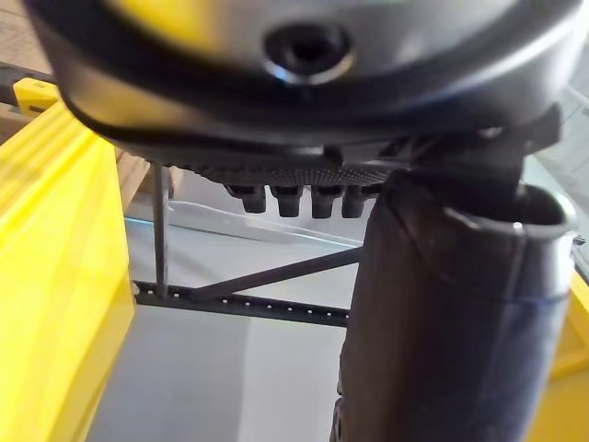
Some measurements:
The depth of point (511, 330) is 4.8 cm.
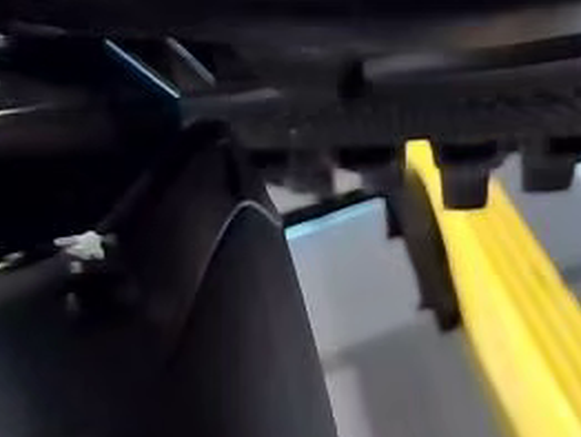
The depth of point (176, 180) is 6.5 cm.
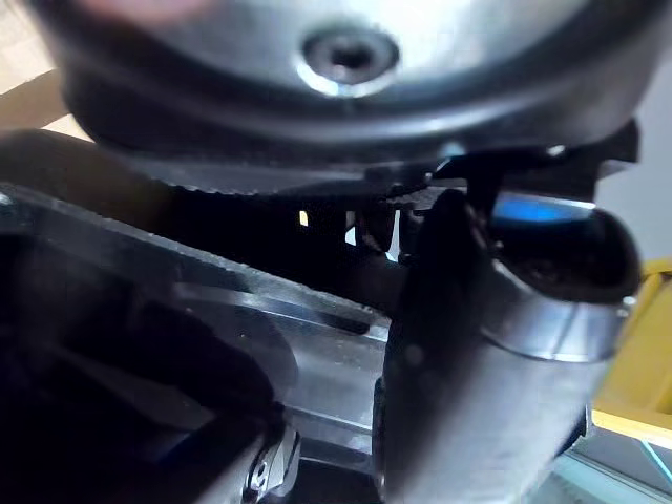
The depth of point (622, 129) is 5.3 cm.
